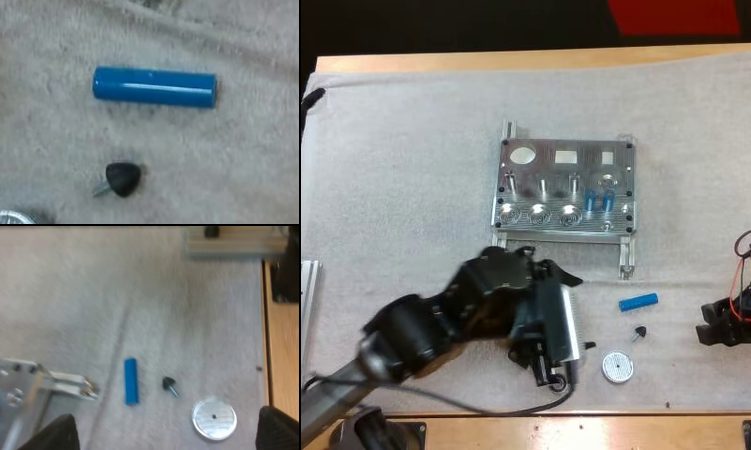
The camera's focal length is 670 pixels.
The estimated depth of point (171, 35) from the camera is 0.37 m.
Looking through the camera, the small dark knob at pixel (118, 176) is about 0.35 m away.
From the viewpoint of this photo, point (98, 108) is 0.37 m away.
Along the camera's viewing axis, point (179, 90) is 0.35 m out.
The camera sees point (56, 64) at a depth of 0.38 m.
